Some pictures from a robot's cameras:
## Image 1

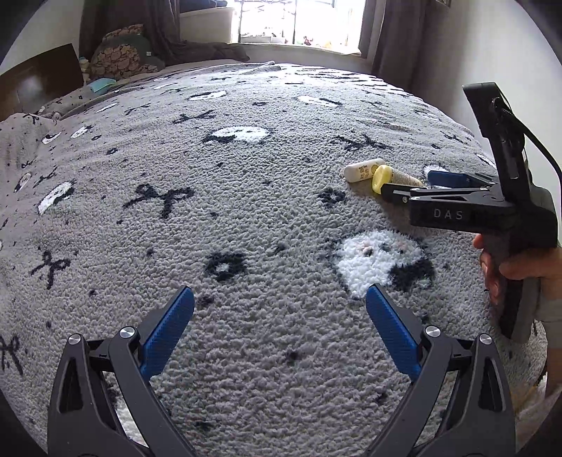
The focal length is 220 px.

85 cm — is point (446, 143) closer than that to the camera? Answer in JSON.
{"value": true}
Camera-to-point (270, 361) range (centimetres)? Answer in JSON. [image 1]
{"value_cm": 10.6}
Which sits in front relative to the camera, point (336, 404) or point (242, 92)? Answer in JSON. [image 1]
{"value": "point (336, 404)"}
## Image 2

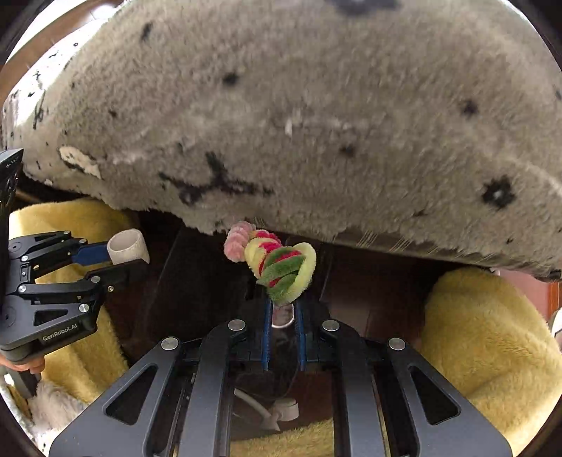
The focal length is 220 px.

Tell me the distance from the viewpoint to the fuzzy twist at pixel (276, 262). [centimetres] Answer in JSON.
{"value_cm": 10.2}
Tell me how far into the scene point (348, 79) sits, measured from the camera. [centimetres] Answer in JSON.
{"value_cm": 6.5}
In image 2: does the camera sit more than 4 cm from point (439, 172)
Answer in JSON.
{"value": true}
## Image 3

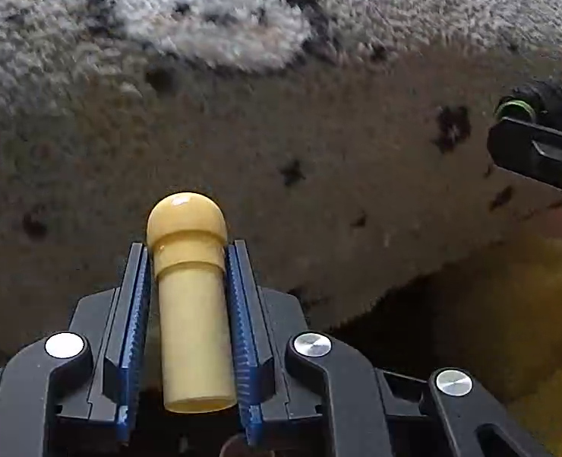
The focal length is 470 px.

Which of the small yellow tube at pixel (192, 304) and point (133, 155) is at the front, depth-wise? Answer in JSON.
{"value": "small yellow tube at pixel (192, 304)"}
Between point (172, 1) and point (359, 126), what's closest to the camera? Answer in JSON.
{"value": "point (172, 1)"}
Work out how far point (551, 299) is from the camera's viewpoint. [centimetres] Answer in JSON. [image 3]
{"value_cm": 41.2}
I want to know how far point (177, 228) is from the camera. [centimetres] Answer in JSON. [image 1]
{"value_cm": 16.7}
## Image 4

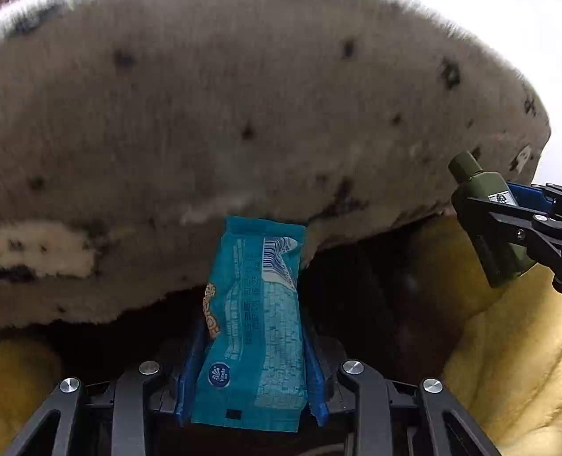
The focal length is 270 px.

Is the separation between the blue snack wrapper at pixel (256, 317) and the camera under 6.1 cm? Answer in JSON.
{"value": false}
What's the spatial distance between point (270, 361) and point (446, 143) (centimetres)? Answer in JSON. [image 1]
{"value_cm": 54.1}
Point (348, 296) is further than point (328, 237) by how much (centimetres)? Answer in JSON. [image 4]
{"value_cm": 8.3}
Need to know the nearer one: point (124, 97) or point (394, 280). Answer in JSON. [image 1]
{"value": "point (394, 280)"}
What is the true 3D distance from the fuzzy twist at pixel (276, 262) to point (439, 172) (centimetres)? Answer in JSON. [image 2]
{"value_cm": 9.4}
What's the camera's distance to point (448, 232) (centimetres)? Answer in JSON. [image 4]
{"value_cm": 40.8}
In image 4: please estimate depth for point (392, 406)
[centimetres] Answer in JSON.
{"value_cm": 6.1}
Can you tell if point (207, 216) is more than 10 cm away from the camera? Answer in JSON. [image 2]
{"value": true}
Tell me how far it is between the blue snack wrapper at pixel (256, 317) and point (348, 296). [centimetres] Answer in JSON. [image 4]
{"value_cm": 24.0}
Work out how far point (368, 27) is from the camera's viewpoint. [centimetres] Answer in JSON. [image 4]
{"value_cm": 11.0}
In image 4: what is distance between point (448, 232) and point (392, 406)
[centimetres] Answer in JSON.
{"value_cm": 43.5}
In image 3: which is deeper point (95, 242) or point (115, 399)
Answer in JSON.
{"value": "point (95, 242)"}
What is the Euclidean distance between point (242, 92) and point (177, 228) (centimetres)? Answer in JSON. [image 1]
{"value_cm": 40.8}
